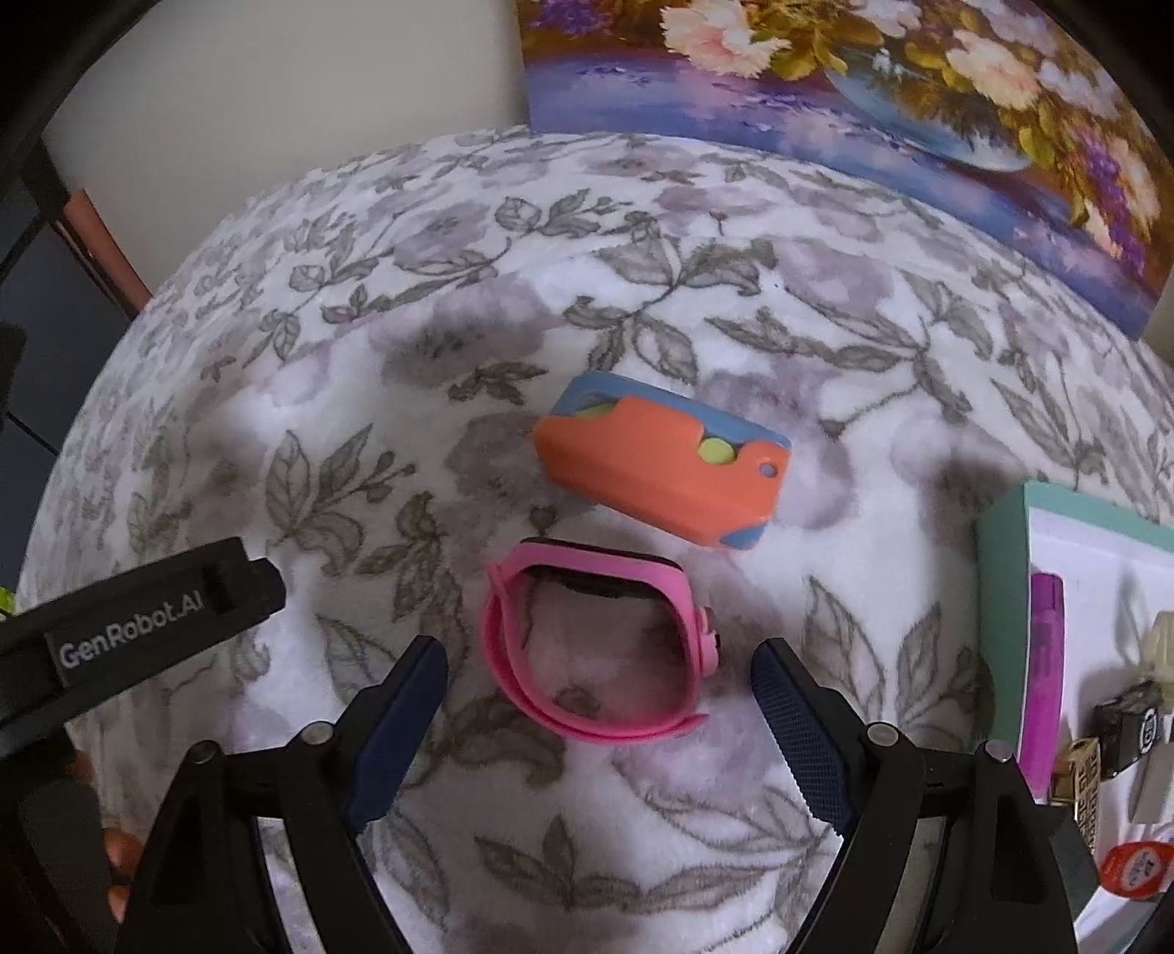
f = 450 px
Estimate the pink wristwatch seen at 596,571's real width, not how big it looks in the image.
~6.1 cm.
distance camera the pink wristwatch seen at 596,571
~11.1 cm.
